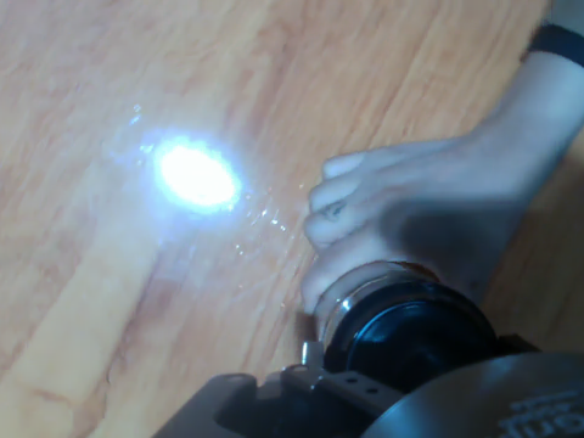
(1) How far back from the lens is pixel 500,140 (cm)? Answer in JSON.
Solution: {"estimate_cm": 26.5}
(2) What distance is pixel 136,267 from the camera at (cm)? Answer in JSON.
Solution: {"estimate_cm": 30.4}
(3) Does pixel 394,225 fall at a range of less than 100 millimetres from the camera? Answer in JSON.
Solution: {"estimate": false}
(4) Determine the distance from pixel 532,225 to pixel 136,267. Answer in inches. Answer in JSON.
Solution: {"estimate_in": 8.7}
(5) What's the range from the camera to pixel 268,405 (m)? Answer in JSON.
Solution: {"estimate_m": 0.126}
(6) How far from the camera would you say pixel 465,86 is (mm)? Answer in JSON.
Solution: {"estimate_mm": 304}
